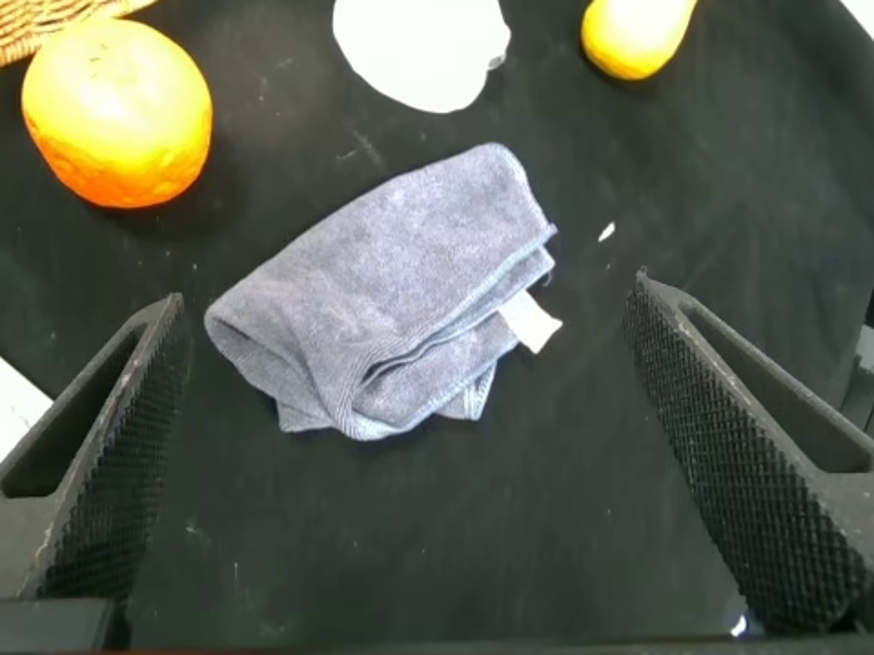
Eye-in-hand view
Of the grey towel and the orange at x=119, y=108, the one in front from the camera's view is the orange.
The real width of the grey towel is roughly 4.7 inches.
